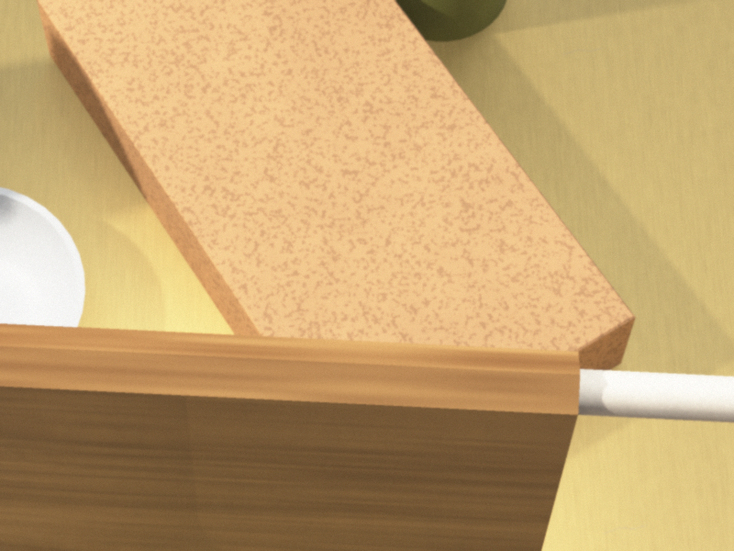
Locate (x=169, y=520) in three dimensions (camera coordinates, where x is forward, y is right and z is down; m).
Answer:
(0.412, -0.041, 0.051)

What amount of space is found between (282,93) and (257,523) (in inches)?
15.31

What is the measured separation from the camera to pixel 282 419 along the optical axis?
0.364 m

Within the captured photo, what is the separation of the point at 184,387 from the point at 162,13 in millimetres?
461

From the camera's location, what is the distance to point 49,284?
0.780m

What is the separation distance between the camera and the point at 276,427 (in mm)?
367

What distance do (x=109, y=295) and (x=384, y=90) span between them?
13.6 centimetres

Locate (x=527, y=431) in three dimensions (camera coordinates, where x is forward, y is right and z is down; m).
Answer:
(0.363, 0.029, 0.028)

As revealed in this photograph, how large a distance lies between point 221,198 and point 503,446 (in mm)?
403

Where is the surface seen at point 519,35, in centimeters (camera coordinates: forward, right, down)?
(84.7, 6.5, -10.2)

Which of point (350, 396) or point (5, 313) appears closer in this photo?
point (350, 396)

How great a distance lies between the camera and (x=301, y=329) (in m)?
0.736

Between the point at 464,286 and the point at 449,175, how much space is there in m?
0.047

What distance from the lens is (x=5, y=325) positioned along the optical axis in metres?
0.362

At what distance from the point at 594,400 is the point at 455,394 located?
2.5 centimetres

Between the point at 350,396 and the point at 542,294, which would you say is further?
the point at 542,294

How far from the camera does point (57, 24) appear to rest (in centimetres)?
79.4

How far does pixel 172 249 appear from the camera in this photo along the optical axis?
0.800 metres

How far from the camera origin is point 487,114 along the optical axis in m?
0.830

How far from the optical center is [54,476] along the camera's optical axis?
39.4 cm

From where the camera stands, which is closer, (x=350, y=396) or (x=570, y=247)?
(x=350, y=396)
